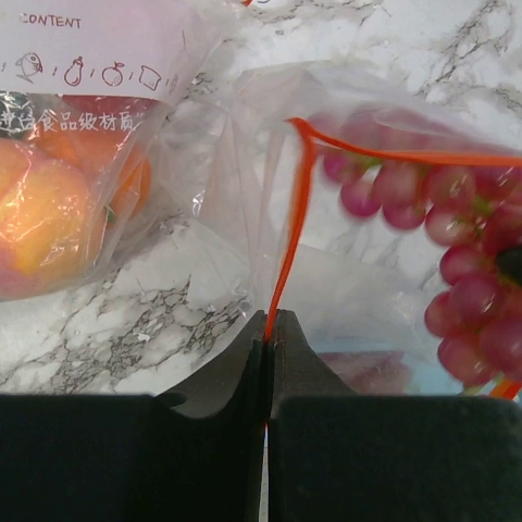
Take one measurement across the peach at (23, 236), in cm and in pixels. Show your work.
Actual span ≈ 7.6 cm
Edge pixels: (23, 143), (23, 296)
Span in the image = 296 - 143 = 153 px
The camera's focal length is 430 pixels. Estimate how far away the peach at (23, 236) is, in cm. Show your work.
Depth = focal length × actual span / span in the image = 430 × 7.6 / 153 = 21.4 cm
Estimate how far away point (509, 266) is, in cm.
15.3
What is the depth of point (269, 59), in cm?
35.8
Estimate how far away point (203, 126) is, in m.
0.339
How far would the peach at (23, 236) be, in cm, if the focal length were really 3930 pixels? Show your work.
Depth = focal length × actual span / span in the image = 3930 × 7.6 / 153 = 195.2 cm
